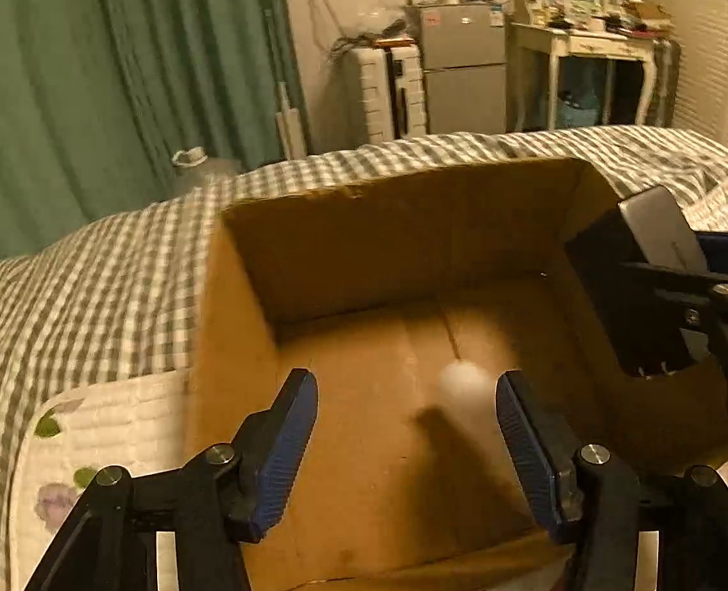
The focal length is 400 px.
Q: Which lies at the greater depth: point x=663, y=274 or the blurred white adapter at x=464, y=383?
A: The blurred white adapter at x=464, y=383
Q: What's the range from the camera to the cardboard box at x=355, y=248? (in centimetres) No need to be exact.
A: 23 cm
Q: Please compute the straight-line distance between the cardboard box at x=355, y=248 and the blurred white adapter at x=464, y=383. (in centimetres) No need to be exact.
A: 11 cm
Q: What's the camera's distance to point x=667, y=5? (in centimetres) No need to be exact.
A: 133 cm
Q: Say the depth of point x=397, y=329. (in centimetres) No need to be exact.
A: 27 cm
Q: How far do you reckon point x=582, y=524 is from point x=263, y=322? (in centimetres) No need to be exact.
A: 21 cm
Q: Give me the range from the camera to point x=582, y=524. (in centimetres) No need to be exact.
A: 6 cm
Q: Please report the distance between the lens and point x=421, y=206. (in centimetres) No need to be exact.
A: 21 cm
